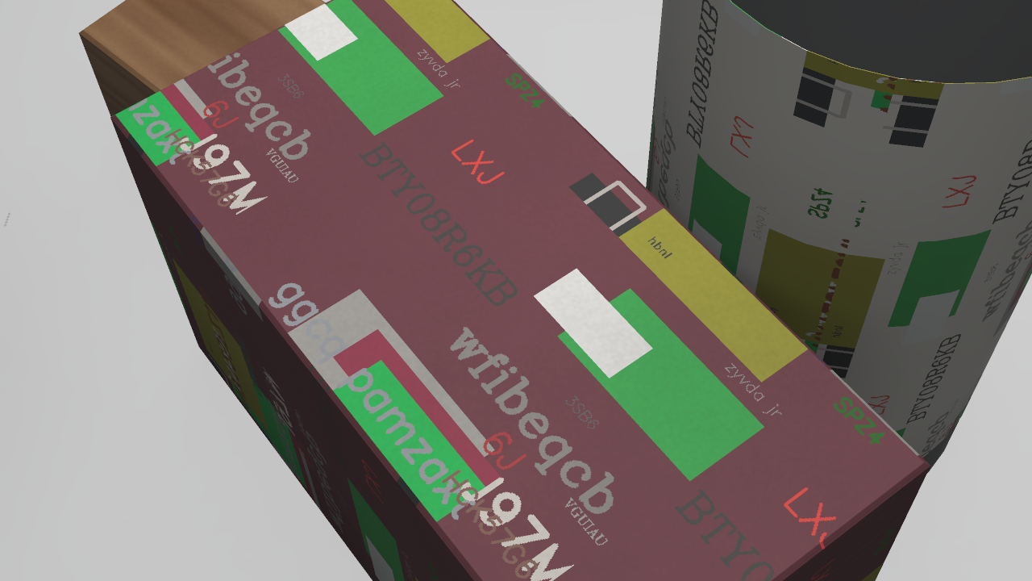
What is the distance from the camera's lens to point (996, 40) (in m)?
0.175

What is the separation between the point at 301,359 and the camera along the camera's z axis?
0.729 feet

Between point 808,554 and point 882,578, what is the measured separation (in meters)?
0.087

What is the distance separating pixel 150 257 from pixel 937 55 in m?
0.203

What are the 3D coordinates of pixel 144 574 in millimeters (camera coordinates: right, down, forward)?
(-73, 56, 285)

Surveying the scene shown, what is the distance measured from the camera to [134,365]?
1.024 feet

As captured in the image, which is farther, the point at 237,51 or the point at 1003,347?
the point at 1003,347

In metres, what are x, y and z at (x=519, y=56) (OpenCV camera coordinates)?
(0.001, -0.058, 0.360)

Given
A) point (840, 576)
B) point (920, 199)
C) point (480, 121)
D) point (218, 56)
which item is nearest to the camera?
point (920, 199)

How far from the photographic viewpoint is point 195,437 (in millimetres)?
302

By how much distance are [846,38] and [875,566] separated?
9.8cm

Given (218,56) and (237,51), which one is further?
(218,56)

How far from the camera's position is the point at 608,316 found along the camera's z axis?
225 mm

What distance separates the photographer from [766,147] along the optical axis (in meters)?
0.204

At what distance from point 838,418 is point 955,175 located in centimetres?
4.0

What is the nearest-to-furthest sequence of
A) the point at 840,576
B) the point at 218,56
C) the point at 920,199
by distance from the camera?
the point at 920,199
the point at 840,576
the point at 218,56

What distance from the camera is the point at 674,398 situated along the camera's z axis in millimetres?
216

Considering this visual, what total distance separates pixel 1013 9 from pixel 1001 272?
64 mm

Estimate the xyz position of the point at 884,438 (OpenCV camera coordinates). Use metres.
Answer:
(0.054, 0.022, 0.212)

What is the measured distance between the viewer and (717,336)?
0.222 meters

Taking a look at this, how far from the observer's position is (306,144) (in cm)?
24.5
